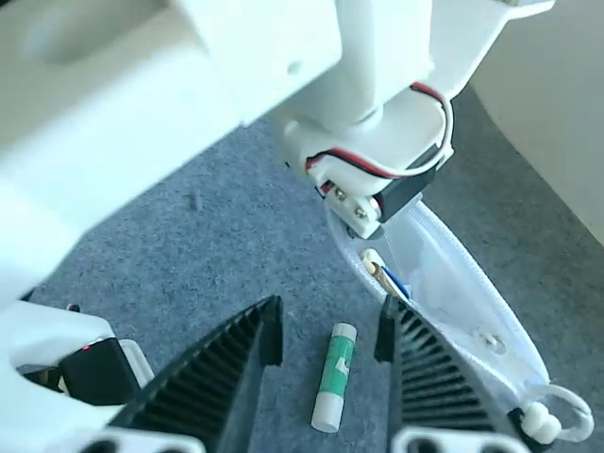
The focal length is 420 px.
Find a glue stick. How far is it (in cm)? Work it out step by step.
Location: (332, 376)
Edge pixels: (323, 431), (345, 323)
Apparent span = √((345 - 323)² + (431 - 323)²) = 110 px
Actual span ≈ 8.2 cm
Distance = focal length · actual span / apparent span = 420 · 8.2 / 110 = 31.3 cm
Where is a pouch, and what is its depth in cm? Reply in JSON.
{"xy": [452, 292], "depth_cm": 18.5}
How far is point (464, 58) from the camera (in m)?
0.15
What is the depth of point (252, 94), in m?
0.09
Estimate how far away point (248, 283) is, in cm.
37.6
